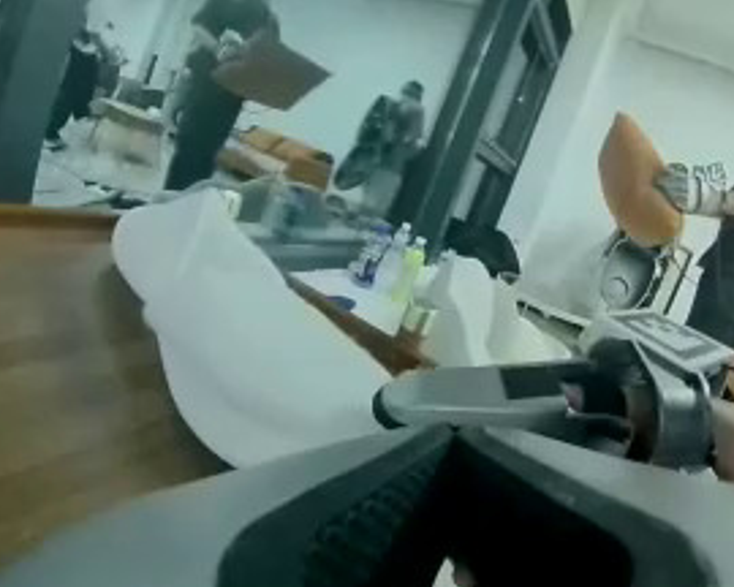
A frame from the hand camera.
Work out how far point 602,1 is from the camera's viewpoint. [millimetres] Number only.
2172
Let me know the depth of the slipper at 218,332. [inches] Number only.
8.7
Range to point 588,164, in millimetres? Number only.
3185
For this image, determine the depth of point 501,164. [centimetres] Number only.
249.9
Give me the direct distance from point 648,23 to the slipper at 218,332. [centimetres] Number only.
436.5
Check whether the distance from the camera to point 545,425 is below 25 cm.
yes
